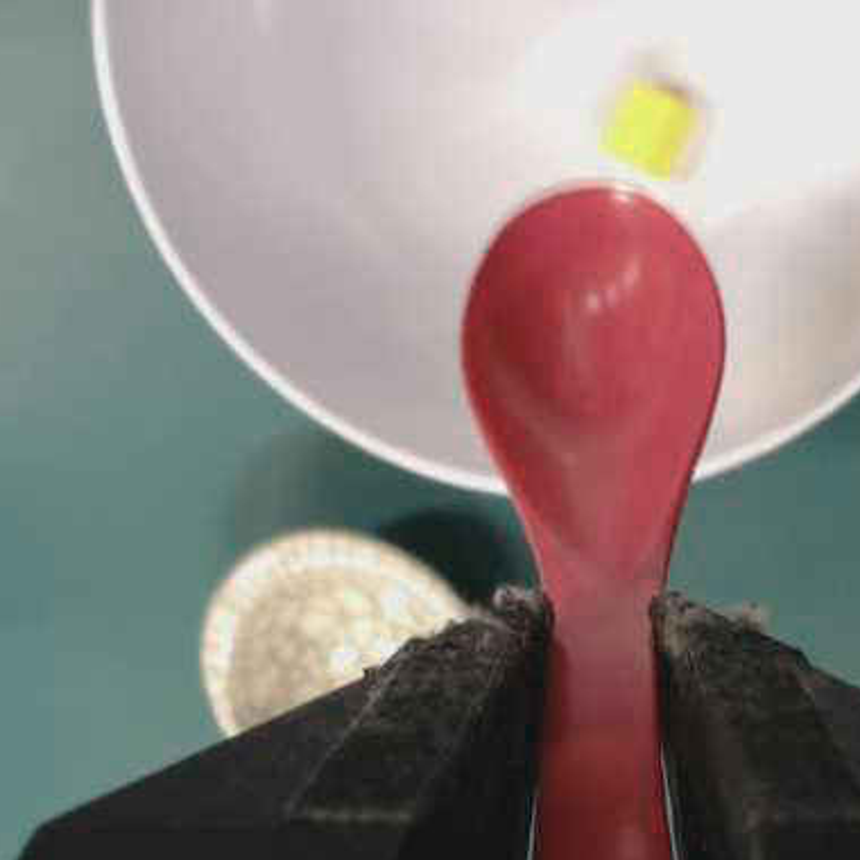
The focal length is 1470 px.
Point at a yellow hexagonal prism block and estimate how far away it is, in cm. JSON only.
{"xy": [652, 125], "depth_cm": 27.6}
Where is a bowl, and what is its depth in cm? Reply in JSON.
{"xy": [272, 207], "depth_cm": 27.1}
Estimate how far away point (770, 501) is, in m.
0.332
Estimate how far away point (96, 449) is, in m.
0.342
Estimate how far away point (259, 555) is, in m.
0.316
